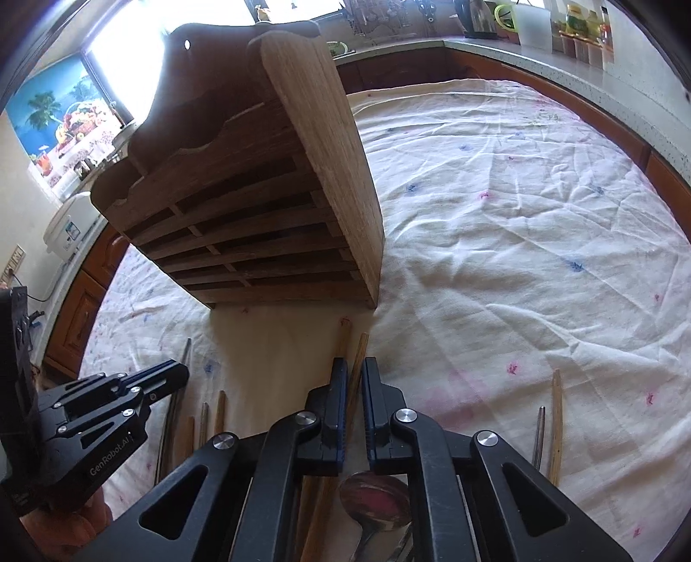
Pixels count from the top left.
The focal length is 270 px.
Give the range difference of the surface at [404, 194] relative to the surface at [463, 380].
8.1 cm
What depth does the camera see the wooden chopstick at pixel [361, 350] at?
13.6 cm
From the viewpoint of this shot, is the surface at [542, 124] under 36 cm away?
yes
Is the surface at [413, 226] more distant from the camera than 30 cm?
no
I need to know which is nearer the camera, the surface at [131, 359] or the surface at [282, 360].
the surface at [282, 360]
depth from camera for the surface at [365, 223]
13.0 cm
